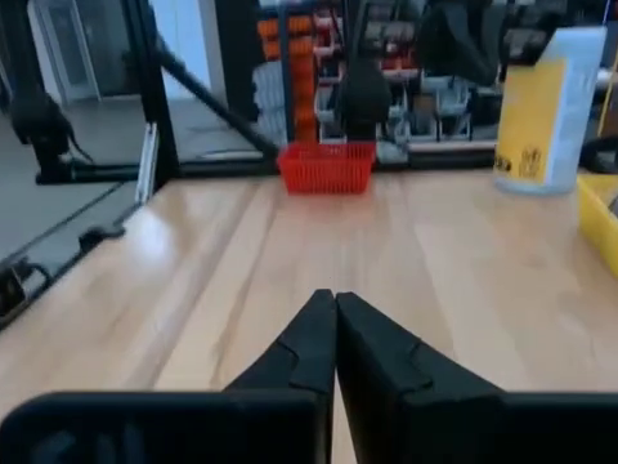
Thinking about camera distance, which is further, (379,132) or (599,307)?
(379,132)

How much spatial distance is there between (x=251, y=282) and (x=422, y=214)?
0.262 meters

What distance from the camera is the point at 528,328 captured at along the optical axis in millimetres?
363

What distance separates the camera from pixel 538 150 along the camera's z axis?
1.918 feet

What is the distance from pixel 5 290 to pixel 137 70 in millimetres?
443

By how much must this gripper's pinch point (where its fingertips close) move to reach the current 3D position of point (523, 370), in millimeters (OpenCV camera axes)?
(155, 85, 211)

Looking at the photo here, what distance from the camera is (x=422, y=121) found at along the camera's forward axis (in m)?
2.010

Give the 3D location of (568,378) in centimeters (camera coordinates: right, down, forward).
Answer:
(18.9, 10.7, 31.2)

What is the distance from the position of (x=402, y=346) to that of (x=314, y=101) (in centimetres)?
221.4

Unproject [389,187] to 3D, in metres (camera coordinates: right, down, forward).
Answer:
(0.128, -0.071, 0.677)

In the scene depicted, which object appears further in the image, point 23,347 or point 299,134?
point 299,134

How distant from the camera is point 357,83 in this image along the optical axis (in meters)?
0.688

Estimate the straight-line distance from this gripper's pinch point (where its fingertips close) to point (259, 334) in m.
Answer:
0.277

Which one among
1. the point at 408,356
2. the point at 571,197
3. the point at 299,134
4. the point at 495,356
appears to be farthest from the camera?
the point at 299,134

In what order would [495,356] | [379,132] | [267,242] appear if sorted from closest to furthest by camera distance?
[495,356], [267,242], [379,132]

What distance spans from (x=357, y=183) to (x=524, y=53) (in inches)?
11.52

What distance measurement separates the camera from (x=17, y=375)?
1.111ft

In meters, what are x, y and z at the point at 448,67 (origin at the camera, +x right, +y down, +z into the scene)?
(0.121, -0.143, 0.368)

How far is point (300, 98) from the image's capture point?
2.188 m

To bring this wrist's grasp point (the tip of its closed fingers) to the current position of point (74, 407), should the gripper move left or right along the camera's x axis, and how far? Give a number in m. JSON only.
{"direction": "left", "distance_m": 0.025}

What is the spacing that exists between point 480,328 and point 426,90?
5.915 ft

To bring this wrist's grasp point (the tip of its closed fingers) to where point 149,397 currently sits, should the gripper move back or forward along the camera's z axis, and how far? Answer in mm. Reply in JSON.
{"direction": "back", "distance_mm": 75}

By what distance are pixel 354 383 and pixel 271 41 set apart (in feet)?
7.521

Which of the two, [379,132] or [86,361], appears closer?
[86,361]

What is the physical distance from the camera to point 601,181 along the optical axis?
492 millimetres

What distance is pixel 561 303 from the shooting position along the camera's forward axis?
0.389m

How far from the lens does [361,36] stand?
0.383 metres
